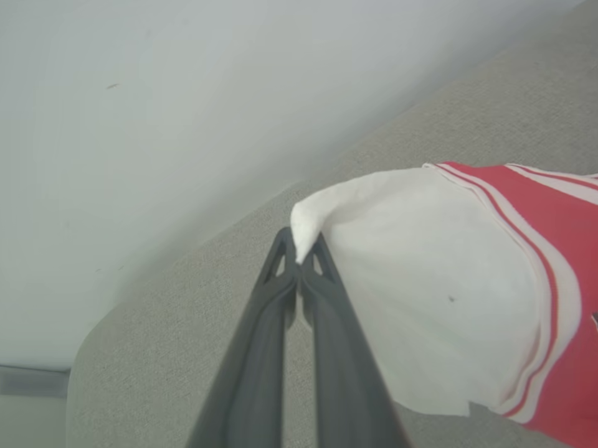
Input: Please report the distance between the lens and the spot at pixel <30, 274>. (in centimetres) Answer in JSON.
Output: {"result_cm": 52.2}
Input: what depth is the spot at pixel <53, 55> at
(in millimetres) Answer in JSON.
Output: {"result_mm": 325}
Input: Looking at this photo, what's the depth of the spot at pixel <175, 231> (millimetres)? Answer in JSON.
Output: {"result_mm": 579}
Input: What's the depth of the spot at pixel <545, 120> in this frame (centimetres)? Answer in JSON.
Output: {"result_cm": 29.8}
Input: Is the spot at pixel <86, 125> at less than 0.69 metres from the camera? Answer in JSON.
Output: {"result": true}
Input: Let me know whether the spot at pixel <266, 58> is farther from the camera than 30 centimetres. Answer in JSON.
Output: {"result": true}
